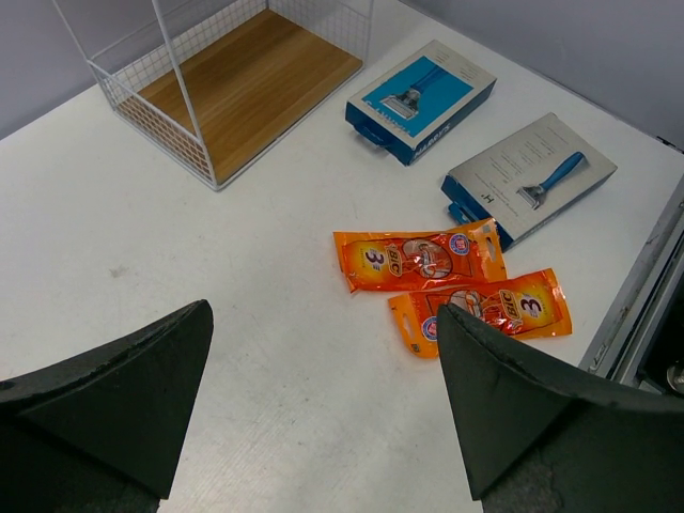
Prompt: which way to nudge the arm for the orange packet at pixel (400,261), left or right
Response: Right.

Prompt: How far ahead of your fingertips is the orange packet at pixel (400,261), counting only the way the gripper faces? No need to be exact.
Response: Approx. 8 inches.

